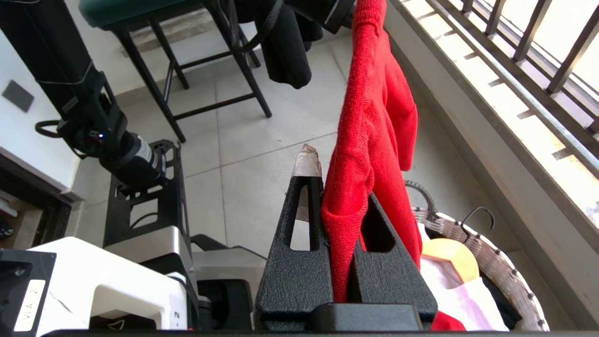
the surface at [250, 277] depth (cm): 68.2
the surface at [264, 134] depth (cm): 128.4
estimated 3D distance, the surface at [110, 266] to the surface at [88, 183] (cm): 125.4
